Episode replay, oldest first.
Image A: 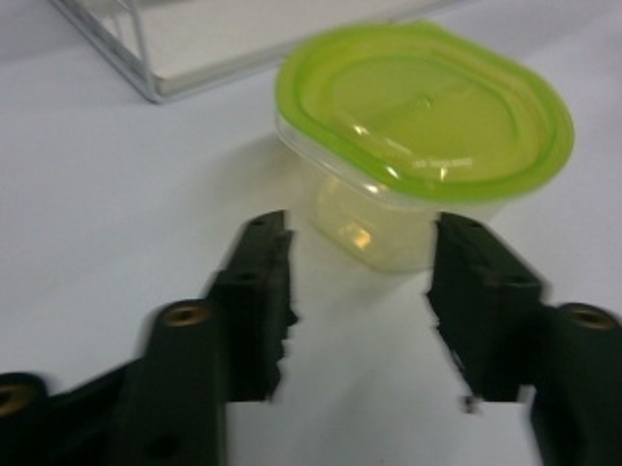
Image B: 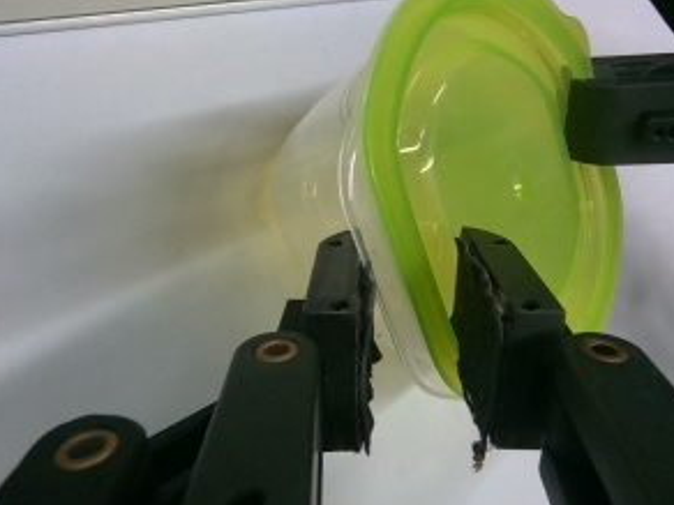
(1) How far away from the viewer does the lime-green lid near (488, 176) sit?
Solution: 12.8 cm
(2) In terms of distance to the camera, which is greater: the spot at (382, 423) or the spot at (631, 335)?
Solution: the spot at (631, 335)
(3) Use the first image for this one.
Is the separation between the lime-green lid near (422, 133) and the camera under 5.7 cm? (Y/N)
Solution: N
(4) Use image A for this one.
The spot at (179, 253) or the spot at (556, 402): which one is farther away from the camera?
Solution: the spot at (179, 253)
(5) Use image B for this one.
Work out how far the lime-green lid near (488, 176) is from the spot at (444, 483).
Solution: 9.5 cm
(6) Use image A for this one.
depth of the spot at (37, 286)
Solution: 15.3 cm
